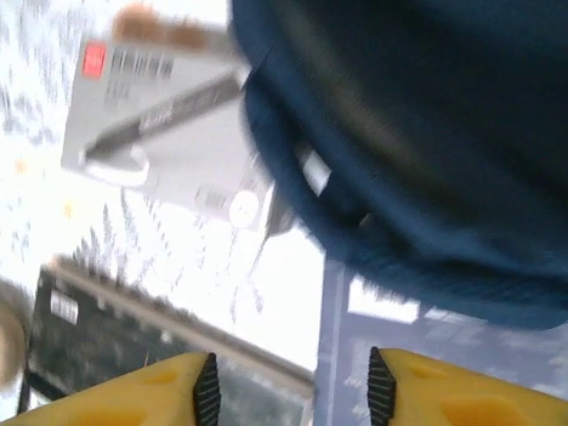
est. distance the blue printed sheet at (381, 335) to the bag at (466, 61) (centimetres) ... 14
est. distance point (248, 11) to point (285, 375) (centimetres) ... 19
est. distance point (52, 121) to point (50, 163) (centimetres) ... 3
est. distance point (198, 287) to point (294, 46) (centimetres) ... 17
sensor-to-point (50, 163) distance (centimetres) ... 34
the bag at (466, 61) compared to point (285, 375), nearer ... bag at (466, 61)
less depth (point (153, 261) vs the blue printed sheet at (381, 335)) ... blue printed sheet at (381, 335)
